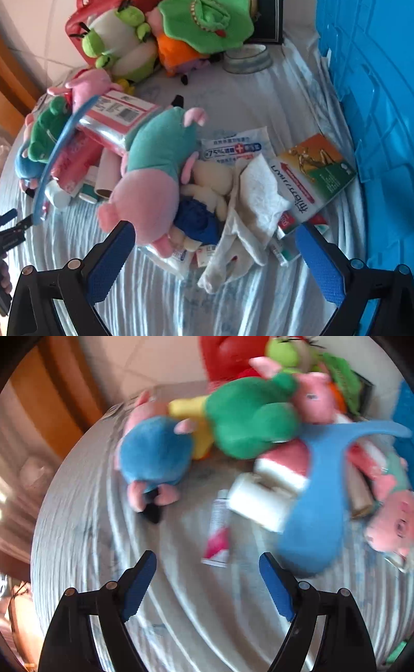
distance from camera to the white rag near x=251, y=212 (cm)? It's about 20.1 cm away.
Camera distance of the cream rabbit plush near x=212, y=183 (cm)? The cream rabbit plush near x=212, y=183 sits about 22.2 cm away.
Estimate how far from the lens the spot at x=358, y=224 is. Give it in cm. 18.1 cm or so.
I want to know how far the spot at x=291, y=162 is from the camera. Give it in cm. 22.1 cm from the camera.
